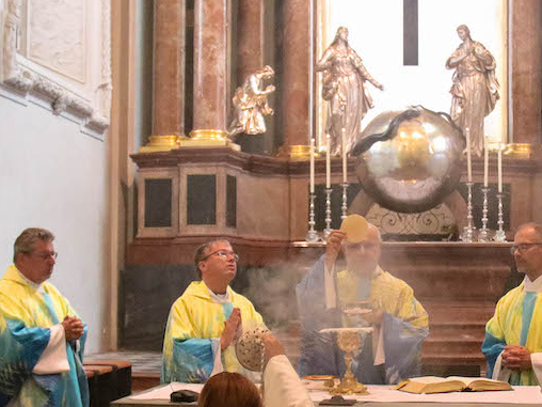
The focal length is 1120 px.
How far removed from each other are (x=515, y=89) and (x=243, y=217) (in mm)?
3855

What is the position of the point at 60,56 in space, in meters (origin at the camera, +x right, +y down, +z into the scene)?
(-2.43, -1.71, 13.14)

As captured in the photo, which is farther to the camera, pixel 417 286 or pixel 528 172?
pixel 528 172

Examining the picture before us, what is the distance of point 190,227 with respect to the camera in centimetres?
1297

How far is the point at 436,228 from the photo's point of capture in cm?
1331

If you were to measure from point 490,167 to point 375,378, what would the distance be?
8004mm

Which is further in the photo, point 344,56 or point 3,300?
point 344,56

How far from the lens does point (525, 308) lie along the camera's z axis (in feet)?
18.4

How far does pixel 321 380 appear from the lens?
204 inches

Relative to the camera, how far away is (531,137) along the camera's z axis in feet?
45.6

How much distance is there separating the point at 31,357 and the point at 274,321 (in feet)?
21.3

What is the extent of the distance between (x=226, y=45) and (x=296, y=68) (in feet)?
3.99

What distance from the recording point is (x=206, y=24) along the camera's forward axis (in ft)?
43.9

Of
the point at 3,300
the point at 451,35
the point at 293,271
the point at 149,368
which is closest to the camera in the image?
the point at 3,300

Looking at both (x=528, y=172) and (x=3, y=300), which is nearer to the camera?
(x=3, y=300)

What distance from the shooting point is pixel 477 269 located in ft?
35.4

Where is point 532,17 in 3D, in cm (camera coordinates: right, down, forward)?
(337, -239, 1415)

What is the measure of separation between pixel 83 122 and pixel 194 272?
2124 mm

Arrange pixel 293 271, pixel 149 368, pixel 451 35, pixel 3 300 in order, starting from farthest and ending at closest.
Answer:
1. pixel 451 35
2. pixel 293 271
3. pixel 149 368
4. pixel 3 300

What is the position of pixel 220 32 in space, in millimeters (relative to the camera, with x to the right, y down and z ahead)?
(-605, -2049, 13469)

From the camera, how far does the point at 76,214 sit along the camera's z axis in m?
12.6

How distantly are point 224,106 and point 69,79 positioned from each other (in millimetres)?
1854

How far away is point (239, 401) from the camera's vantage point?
2.82 metres
